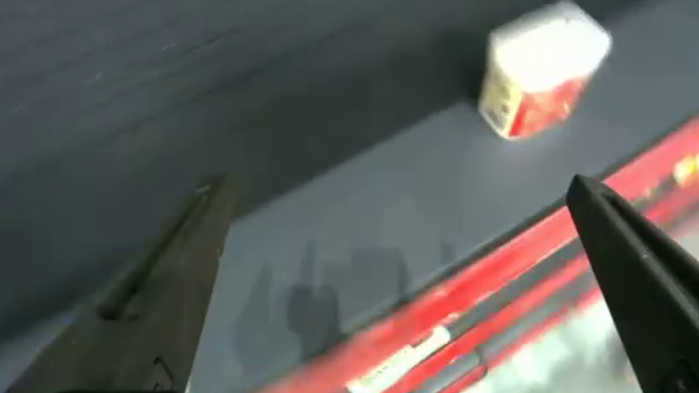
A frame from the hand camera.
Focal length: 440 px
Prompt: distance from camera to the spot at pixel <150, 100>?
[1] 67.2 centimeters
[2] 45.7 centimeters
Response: 2

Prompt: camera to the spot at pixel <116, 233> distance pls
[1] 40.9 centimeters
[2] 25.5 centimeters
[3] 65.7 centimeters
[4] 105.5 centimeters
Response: 1

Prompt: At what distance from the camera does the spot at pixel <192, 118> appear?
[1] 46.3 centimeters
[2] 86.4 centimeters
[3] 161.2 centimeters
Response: 1

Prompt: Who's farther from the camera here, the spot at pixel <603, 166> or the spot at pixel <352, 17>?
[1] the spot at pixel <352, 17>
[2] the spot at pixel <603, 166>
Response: 1

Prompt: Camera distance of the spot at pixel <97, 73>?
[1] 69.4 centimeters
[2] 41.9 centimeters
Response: 2

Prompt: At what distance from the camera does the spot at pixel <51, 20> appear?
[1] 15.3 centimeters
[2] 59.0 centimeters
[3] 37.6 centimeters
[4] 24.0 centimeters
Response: 3

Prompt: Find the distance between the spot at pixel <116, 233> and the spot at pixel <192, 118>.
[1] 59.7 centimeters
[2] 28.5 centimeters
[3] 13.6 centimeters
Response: 3

